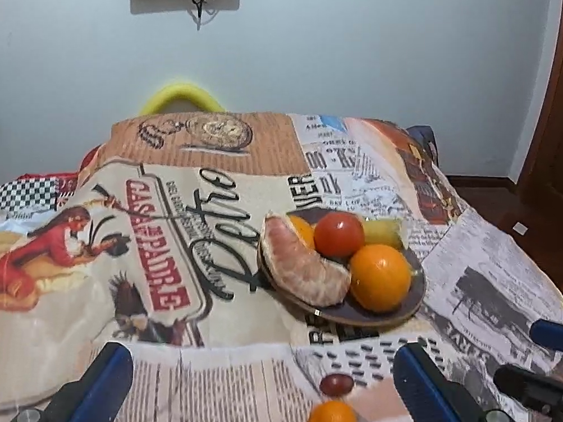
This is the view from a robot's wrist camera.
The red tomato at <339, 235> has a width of 5.0 cm.
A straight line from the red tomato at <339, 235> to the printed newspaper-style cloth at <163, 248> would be 20.1 cm long.
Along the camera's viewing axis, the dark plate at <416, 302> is 33.9 cm out.
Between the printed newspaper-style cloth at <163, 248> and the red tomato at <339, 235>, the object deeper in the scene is the printed newspaper-style cloth.
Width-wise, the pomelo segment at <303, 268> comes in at 4.9 cm.
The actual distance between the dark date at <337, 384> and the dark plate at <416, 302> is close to 13.8 cm.
